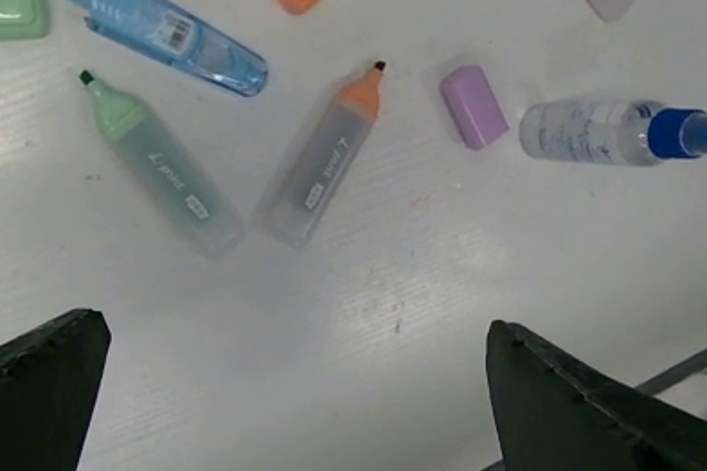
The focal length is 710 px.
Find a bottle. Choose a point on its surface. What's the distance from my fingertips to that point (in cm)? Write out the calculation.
Where the fingertips would meet: at (291, 331), depth ≈ 14.9 cm
Bottle: at (635, 132), depth ≈ 31.9 cm
Forward = object depth - fingertip depth = 31.9 - 14.9 = 17.0 cm
Right of the fingertips ≈ 14.9 cm
Down from the fingertips ≈ -7.2 cm
Total distance = √(forward² + right² + down²) = √(17.0² + 14.9² + (-7.2)²) = 23.7 cm
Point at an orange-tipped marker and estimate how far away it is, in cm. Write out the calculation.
Pixel: (322, 153)
Opposite edges: (277, 238), (384, 65)
Span in the image = √((384 - 277)² + (238 - 65)²) = 203 px
True span ≈ 10.1 cm
Distance = focal length · true span / span in the image = 710 · 10.1 / 203 = 35.3 cm
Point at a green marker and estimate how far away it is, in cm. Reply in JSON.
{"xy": [162, 166], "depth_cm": 31.9}
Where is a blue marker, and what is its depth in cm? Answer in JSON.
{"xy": [150, 11], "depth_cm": 30.6}
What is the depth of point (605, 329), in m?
0.443
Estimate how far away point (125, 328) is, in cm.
33.7
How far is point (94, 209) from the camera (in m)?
0.324
